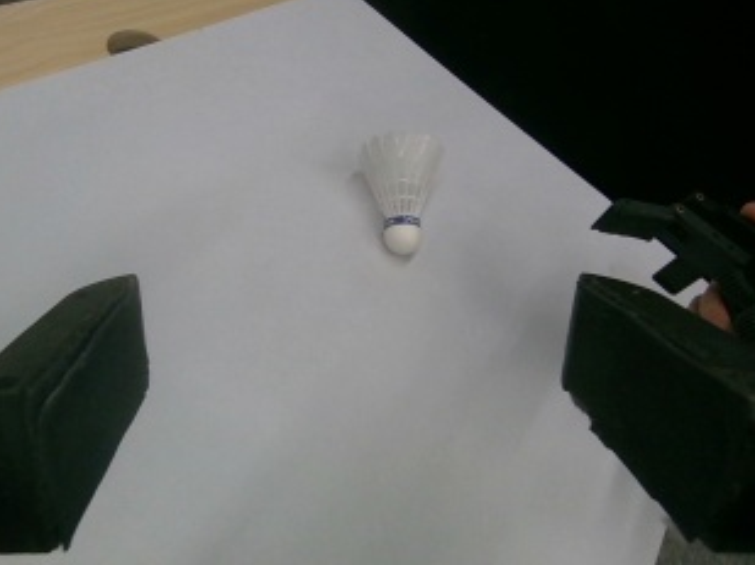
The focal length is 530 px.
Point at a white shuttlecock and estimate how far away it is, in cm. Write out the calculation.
Pixel: (401, 155)
Opposite edges: (401, 133), (401, 253)
Apparent size = 253 - 133 = 120 px
True size: about 8.3 cm
Distance = focal length * true size / apparent size = 530 * 8.3 / 120 = 36.7 cm
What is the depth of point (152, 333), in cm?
29.4
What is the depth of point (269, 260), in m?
0.345
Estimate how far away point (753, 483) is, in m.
0.062
